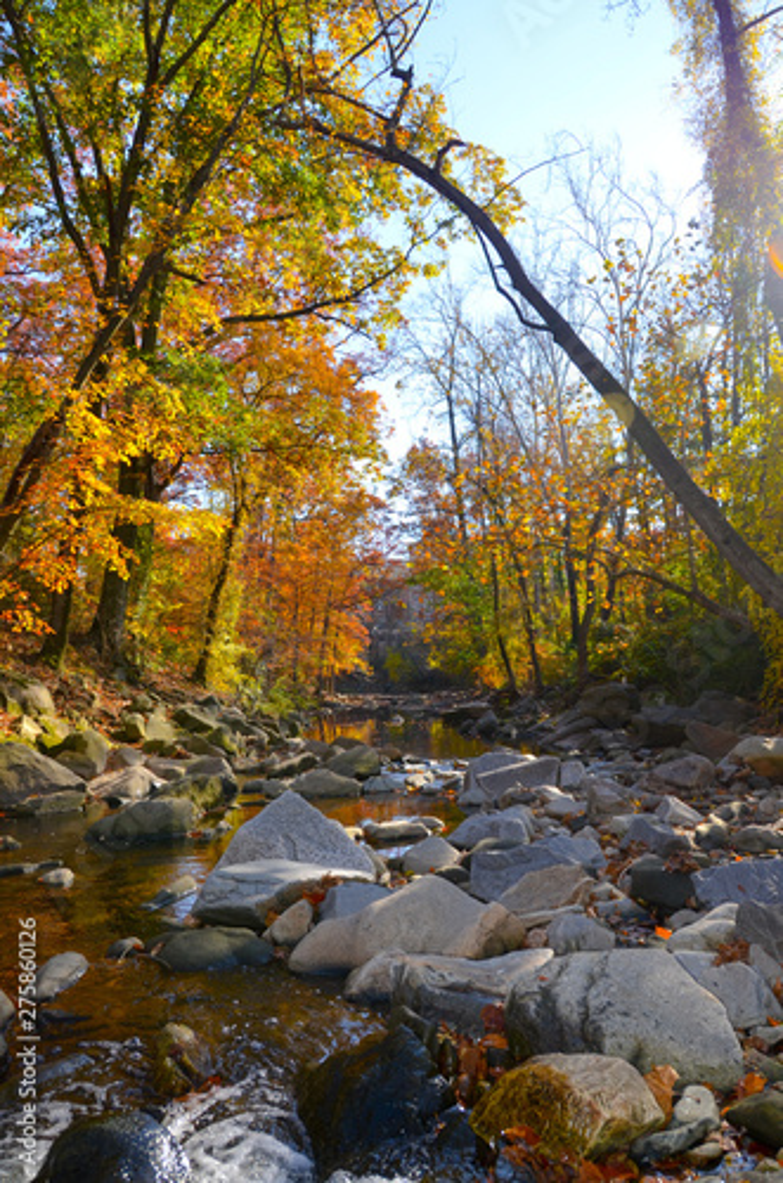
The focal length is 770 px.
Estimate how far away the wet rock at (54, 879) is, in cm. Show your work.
Opposite edges: (39, 877), (74, 880)
Actual span ≈ 27.1 cm
Span in pixels = √((74 − 39)² + (880 − 877)²) = 35 px
Distance = focal length × actual span / span in pixels = 770 × 27.1 / 35 = 596.2 cm
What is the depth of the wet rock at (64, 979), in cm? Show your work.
Opposite edges: (34, 996), (86, 958)
Actual span ≈ 33.7 cm
Span in pixels = √((86 − 34)² + (996 − 958)²) = 64 px
Distance = focal length × actual span / span in pixels = 770 × 33.7 / 64 = 405.5 cm
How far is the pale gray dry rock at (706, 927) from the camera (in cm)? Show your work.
Opposite edges: (668, 949), (738, 908)
Actual span ≈ 40.3 cm
Span in pixels = √((738 − 668)² + (949 − 908)²) = 81 px
Distance = focal length × actual span / span in pixels = 770 × 40.3 / 81 = 383.1 cm
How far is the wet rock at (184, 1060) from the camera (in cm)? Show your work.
Opposite edges: (175, 1022), (175, 1097)
Actual span ≈ 31.4 cm
Span in pixels = 1097 − 1022 = 75 px
Distance = focal length × actual span / span in pixels = 770 × 31.4 / 75 = 322.4 cm
